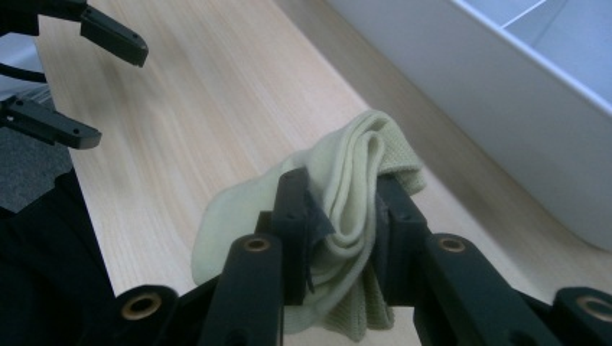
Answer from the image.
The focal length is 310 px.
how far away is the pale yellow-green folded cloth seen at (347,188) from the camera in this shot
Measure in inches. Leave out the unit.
3.3
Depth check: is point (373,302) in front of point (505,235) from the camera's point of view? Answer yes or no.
Yes.
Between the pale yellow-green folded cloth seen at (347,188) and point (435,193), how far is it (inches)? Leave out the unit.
4.5
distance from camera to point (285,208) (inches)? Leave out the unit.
3.0
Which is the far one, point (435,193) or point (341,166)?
point (435,193)
